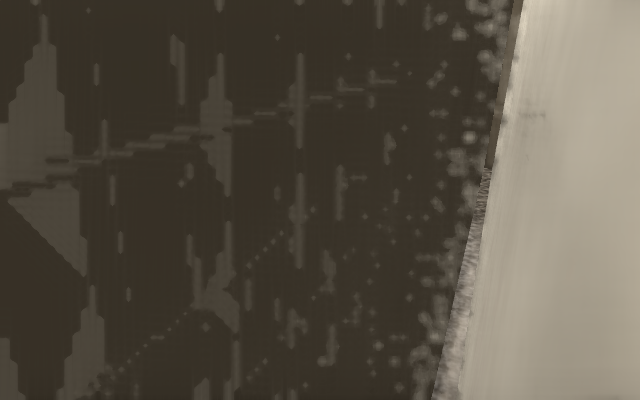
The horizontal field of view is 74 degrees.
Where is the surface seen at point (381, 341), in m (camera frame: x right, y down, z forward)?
(0.056, 0.129, 0.385)

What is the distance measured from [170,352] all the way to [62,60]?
0.070 m

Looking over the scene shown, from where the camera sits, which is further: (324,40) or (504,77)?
(504,77)

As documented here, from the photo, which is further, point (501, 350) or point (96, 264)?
point (501, 350)

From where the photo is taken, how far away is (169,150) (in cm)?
9.1

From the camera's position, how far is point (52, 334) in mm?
72

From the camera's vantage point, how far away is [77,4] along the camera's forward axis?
6.6 cm

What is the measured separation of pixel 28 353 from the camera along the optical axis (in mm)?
69

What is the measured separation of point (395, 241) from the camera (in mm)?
364

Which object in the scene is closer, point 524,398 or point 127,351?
point 127,351

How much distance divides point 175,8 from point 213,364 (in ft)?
0.308

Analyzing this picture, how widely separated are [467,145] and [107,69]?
1.145 meters

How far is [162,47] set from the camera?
0.084 meters

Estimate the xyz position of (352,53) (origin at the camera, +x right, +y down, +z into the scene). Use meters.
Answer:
(0.014, -0.064, 0.185)

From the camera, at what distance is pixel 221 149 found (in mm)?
108

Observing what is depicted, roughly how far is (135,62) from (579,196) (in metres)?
0.173

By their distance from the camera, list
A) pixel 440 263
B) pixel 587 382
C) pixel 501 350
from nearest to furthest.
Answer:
pixel 587 382
pixel 501 350
pixel 440 263

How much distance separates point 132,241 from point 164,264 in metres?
0.012

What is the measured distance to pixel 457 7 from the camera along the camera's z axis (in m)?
0.478

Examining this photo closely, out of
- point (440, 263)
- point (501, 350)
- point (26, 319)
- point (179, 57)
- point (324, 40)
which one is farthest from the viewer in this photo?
point (440, 263)

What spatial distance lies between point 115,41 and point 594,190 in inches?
6.23

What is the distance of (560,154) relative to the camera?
0.797ft

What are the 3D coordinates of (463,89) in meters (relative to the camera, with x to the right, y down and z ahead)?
(0.247, -0.190, 0.727)
